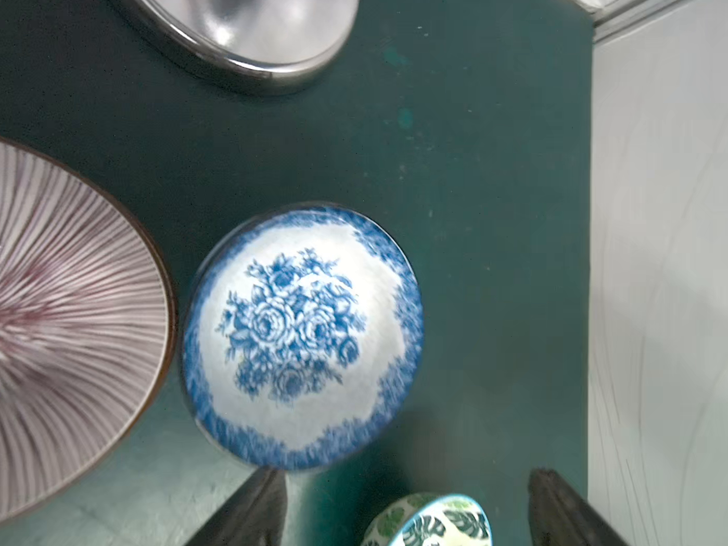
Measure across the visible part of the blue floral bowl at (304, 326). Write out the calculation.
Actual span ≈ 11.8 cm
Edge pixels: (186, 319), (420, 353)
Span in the image = √((420 - 186)² + (353 - 319)²) = 236 px
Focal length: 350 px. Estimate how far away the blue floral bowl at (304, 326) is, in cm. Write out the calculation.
Distance = focal length × actual span / span in the image = 350 × 11.8 / 236 = 17.5 cm
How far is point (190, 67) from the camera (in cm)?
17.7
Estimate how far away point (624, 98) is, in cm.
42.9
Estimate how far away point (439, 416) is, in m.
0.295
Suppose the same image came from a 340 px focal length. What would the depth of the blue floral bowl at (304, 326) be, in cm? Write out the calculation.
Distance = focal length × actual span / span in the image = 340 × 11.8 / 236 = 17.0 cm
